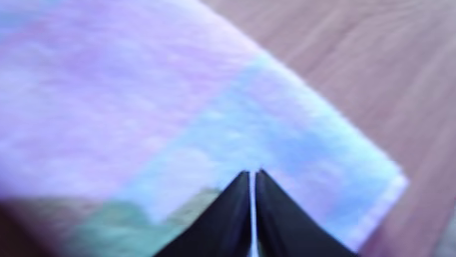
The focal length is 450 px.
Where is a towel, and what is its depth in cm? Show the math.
Position in the image: (98, 103)
Edge pixels: (23, 224), (198, 2)
Span in pixels = sqrt((198 - 23)^2 + (224 - 2)^2) = 283 px
Actual span ≈ 12.3 cm
Depth = focal length * actual span / span in pixels = 450 * 12.3 / 283 = 19.6 cm
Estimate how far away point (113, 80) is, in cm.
18.7
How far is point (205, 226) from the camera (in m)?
0.097
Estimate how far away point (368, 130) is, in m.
0.224
